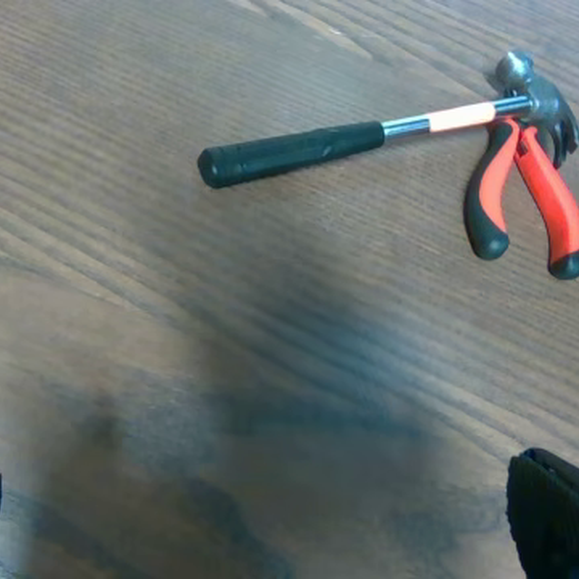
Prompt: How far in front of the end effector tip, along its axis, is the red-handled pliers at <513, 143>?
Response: 0.179 meters

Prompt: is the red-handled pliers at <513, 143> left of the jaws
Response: no

